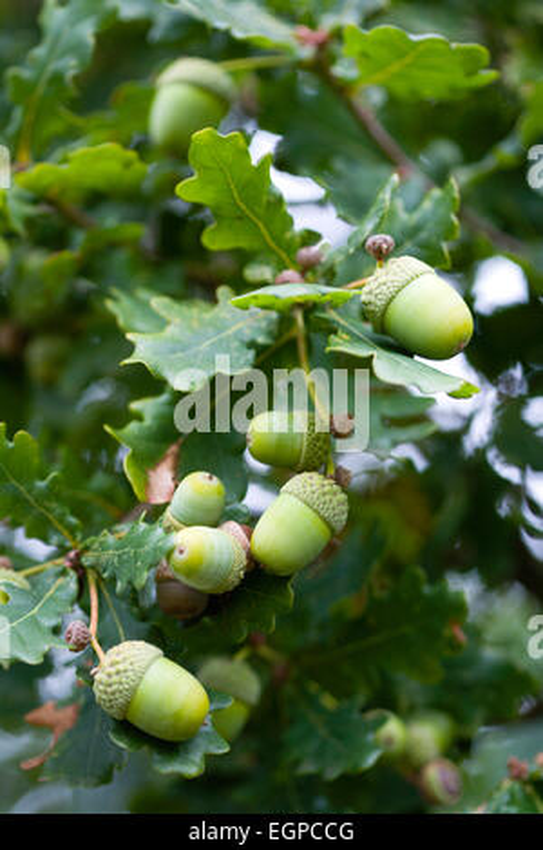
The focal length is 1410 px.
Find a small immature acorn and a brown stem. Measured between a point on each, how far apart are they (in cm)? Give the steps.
Small immature acorn: at (151, 691), depth ~ 29.6 cm
Brown stem: at (95, 615), depth ~ 31.6 cm
Offset in the image plane ~ 1.9 cm
Depth offset = 31.6 - 29.6 = 2.0 cm
Total distance = sqrt(offset in the image plane**2 + depth offset**2) = sqrt(1.9**2 + 2.0**2) = 2.8 cm
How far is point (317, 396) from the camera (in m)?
0.34
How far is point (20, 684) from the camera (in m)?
0.46
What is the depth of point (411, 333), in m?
0.31
